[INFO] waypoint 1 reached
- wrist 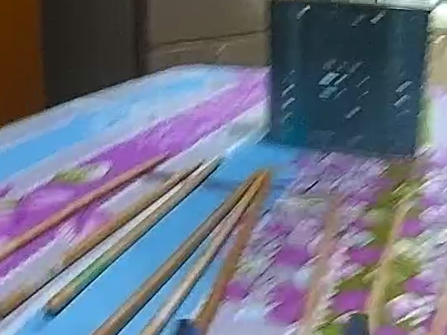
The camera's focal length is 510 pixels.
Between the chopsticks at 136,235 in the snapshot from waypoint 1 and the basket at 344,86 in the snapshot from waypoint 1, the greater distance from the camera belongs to the basket.
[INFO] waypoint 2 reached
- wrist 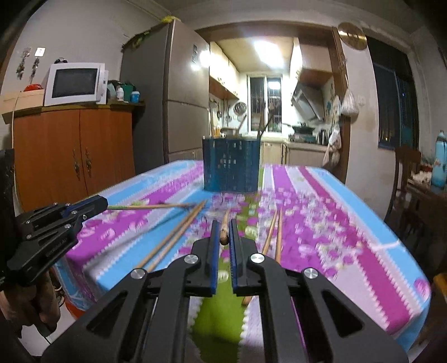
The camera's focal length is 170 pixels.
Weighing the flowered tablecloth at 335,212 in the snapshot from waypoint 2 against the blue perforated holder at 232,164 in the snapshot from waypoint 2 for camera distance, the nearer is the flowered tablecloth.
